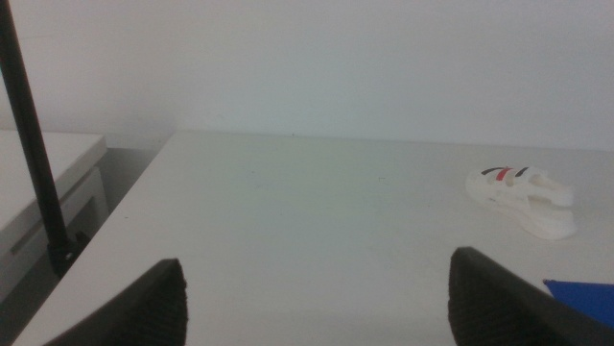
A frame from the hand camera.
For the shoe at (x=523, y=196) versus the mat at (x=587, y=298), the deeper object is the shoe.
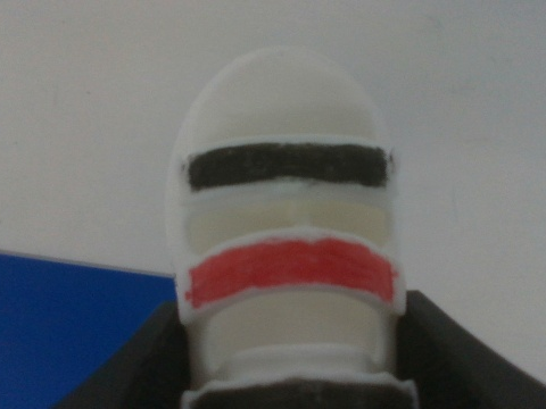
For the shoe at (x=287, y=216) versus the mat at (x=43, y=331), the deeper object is the mat.
